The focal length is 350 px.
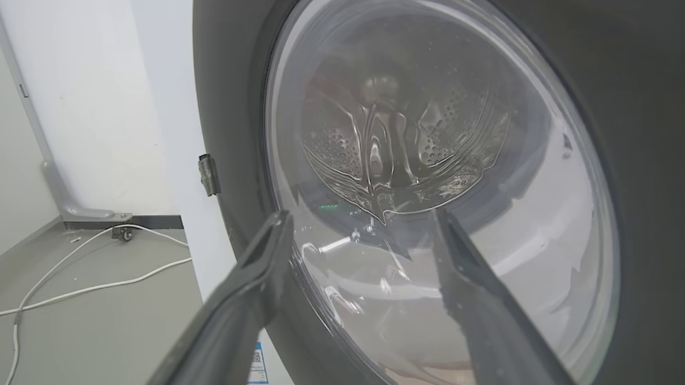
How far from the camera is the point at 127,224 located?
1.138 m

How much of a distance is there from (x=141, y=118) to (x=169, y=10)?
2.467 ft

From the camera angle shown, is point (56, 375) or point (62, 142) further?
point (62, 142)

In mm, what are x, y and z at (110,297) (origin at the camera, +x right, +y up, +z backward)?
(-585, -267, -896)

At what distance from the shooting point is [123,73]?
95.1 centimetres

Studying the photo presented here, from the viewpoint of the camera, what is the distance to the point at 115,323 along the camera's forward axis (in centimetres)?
81.7

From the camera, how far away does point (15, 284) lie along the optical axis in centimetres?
94.9

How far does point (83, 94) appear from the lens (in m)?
0.982

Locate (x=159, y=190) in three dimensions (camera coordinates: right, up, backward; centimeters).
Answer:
(-56.5, 0.4, -110.9)

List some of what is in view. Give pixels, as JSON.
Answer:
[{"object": "glass", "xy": [427, 202]}]

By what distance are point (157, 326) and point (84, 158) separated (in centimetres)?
60.0

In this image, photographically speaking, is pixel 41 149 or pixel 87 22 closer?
pixel 87 22

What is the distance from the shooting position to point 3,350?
75.0cm

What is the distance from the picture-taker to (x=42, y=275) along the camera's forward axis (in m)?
0.982

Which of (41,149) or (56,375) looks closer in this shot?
(56,375)

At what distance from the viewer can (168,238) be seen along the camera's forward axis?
1129mm

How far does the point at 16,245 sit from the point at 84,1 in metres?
0.681

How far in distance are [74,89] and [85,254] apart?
1.564 feet
